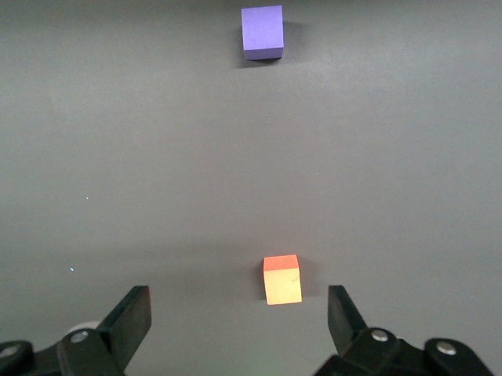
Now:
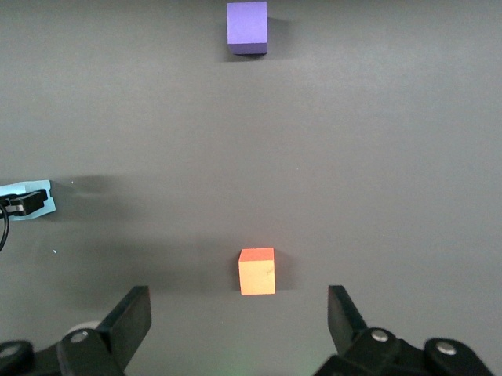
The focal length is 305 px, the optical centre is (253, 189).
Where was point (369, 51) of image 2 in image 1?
[385, 50]
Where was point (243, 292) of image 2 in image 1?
[269, 302]
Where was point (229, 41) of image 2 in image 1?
[245, 48]
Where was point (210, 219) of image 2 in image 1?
[230, 229]
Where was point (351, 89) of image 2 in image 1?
[369, 90]
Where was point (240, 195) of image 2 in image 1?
[260, 203]
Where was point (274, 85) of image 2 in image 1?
[290, 90]
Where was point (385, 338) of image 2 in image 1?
on the gripper
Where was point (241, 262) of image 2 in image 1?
[266, 272]
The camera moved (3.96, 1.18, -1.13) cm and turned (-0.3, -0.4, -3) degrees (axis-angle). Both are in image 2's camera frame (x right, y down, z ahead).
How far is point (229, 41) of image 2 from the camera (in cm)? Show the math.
Same point in image 1: (245, 48)
Lens distortion: small
Without the rotation = (245, 48) rotated by (0.3, 0.4, 3) degrees = (255, 46)
Shift in x = 255 - 229 = 26 px
Pixels from centre = 255 - 253 = 2 px
Depth = (focal length * move right - pixels from centre * move ahead) / shift = (305 * 3.96 - 2 * (-1.13)) / 26 = (1207.8 - (-2.26)) / 26 = 1210.06 / 26 = 46.5 cm
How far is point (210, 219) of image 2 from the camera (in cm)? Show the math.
Same point in image 1: (230, 229)
Lens distortion: small
Without the rotation = (230, 229) rotated by (0.3, 0.4, 3) degrees = (230, 226)
Shift in x = 230 - 210 = 20 px
Pixels from centre = 230 - 253 = -23 px
Depth = (focal length * move right - pixels from centre * move ahead) / shift = (305 * 3.96 - (-23) * (-1.13)) / 20 = (1207.8 - 25.99) / 20 = 1181.81 / 20 = 59.1 cm
